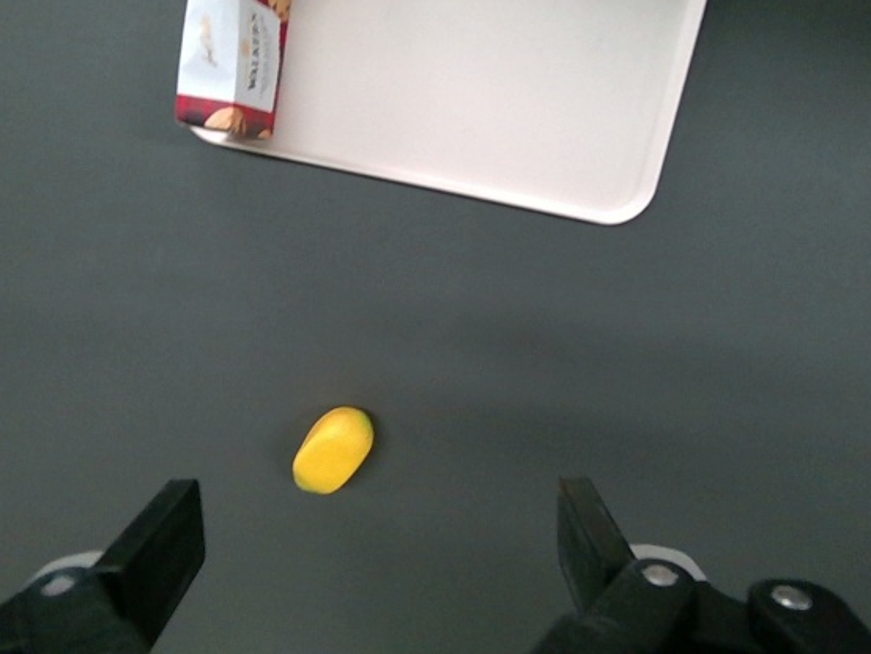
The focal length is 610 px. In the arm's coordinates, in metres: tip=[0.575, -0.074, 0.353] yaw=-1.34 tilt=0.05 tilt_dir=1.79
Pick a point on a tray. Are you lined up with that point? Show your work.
Tray: pixel (490, 48)
Where the gripper would land: (423, 278)
Offset right in the image ~ 0.053 m
Offset up in the image ~ 0.179 m
Image right, in the arm's axes = (cos(yaw), sin(yaw)) = (cos(-1.34), sin(-1.34)) = (0.229, -0.973)
Image up, in the arm's axes = (-sin(yaw), cos(yaw)) = (0.973, 0.229)
Move = offset right * image right + offset up * image up = 0.053 * (0.229, -0.973) + 0.179 * (0.973, 0.229) = (0.186, -0.011) m
New position = tip + move = (0.575, -0.074) + (0.186, -0.011) = (0.761, -0.085) m
Distance to move = sqrt(0.186**2 + (-0.011)**2) = 0.186 m
Lined up (within 0.02 m)? 0.186 >= 0.02, so no
